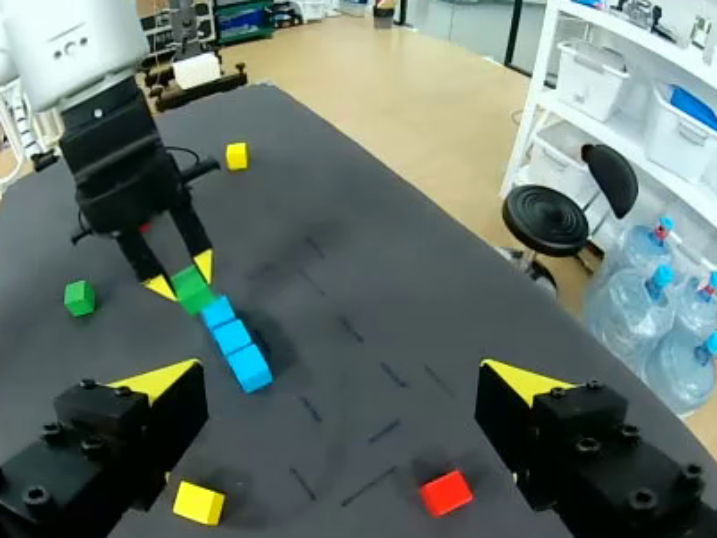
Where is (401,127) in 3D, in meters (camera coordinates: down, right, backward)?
(-0.817, 0.251, -2.079)

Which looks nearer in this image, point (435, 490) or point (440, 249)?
point (435, 490)

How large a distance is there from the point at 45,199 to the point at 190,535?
620 millimetres

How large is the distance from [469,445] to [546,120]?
5.115 ft

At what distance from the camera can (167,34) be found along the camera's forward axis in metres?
2.778

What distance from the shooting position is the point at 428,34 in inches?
133.11

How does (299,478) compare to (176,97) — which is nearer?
(299,478)

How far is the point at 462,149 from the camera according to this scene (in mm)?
1957

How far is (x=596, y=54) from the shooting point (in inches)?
39.63

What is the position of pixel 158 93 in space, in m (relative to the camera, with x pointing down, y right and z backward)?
(-1.287, -1.514, -2.331)

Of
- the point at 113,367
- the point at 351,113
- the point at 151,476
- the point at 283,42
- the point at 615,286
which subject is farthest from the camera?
the point at 283,42

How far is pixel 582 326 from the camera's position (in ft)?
1.286

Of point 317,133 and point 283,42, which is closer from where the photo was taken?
point 317,133

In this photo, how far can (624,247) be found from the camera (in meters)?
0.984

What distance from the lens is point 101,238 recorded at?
0.461m

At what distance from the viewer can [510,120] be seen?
7.243ft

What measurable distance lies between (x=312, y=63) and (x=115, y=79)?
9.882ft

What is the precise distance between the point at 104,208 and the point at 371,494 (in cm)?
29.5

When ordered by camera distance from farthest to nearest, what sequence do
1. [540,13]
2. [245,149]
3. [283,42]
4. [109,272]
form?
1. [283,42]
2. [540,13]
3. [245,149]
4. [109,272]

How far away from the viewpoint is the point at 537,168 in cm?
143.5

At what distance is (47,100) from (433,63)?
323.2 centimetres

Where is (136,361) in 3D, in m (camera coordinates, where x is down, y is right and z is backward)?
(0.105, -0.237, -0.349)

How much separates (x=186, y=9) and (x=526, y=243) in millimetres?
2608
